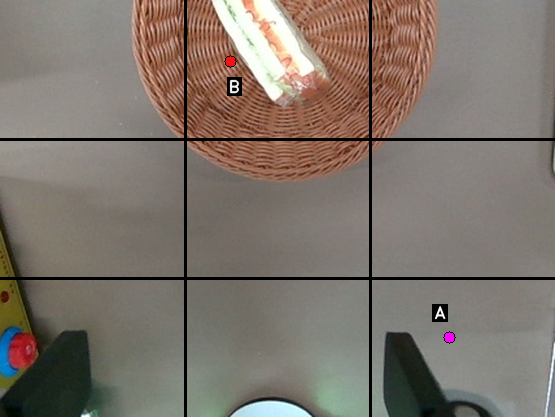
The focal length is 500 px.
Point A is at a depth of 68.5 cm.
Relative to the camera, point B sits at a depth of 52.8 cm.
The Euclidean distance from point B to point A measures 46.0 cm.
